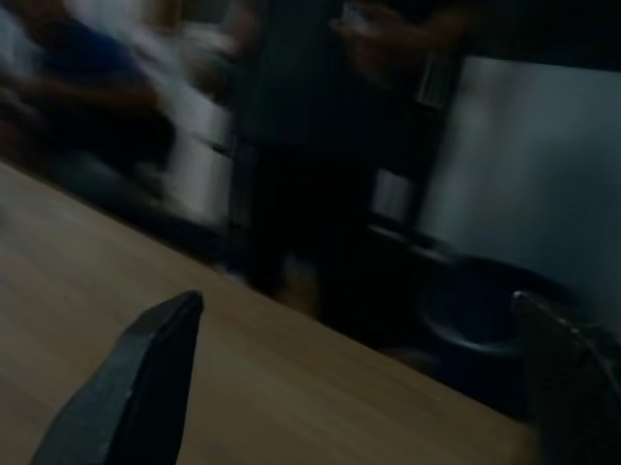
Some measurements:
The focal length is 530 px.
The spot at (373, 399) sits 15in from the camera.
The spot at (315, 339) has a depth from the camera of 18in.
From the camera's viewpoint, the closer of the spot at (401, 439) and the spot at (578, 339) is the spot at (578, 339).
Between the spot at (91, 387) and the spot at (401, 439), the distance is 12in.
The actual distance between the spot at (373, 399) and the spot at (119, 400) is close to 13in.
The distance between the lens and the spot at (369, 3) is 35in.
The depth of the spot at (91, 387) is 3in.
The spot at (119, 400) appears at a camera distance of 3in.
